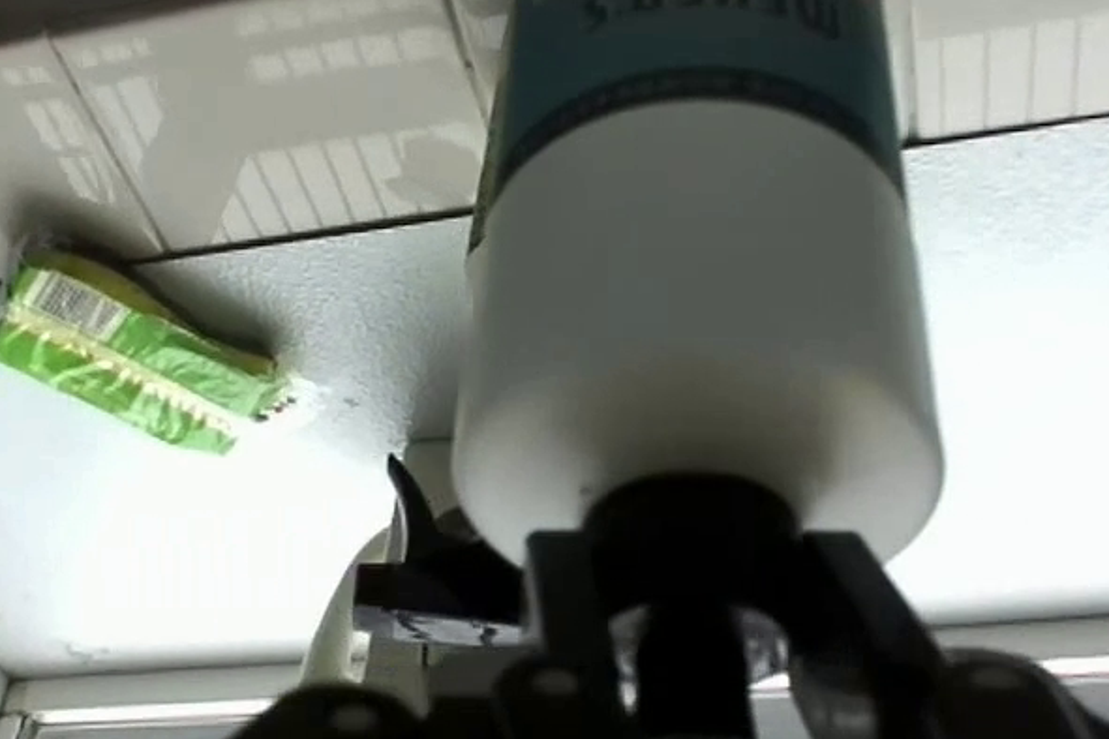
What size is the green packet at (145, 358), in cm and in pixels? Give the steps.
Actual span ≈ 12.7 cm
Endpoints: (5, 290), (266, 417)
Apparent span = √((266 - 5)² + (417 - 290)²) = 290 px
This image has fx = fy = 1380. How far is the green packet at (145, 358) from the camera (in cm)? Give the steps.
Distance from the camera = focal length · actual span / apparent span = 1380 · 12.7 / 290 = 60.4 cm
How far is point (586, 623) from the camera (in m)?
0.141
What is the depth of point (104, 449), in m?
0.698
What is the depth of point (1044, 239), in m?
0.534
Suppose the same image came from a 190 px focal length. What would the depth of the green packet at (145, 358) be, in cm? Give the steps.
Distance from the camera = focal length · actual span / apparent span = 190 · 12.7 / 290 = 8.3 cm
